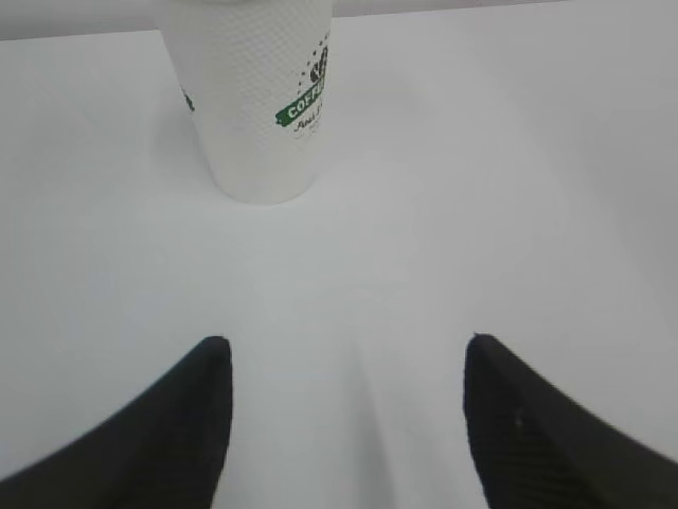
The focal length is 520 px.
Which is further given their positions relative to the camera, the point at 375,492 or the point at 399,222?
the point at 399,222

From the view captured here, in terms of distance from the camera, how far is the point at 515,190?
0.29 m

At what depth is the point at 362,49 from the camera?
40.0 centimetres

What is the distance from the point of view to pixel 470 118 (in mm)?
340

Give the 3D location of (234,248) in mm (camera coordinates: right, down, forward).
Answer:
(-52, 6, 259)

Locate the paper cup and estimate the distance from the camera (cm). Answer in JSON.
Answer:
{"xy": [260, 106], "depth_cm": 22.8}

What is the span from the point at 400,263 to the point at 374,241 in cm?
1.9

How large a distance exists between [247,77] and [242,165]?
5.4cm

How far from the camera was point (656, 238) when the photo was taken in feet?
0.88

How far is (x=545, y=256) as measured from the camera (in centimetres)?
25.9

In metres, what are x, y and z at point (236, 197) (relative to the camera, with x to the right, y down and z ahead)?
(-0.055, -0.021, 0.280)

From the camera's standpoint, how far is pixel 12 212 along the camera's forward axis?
0.27m

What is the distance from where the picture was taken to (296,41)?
0.21 meters

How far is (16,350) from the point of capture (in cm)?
21.7

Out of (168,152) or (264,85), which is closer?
(264,85)

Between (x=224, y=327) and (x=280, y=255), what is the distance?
0.05 m

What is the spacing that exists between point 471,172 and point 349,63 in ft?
0.46

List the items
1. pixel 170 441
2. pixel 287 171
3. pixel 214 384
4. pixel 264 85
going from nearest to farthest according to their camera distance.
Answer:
pixel 170 441, pixel 214 384, pixel 264 85, pixel 287 171
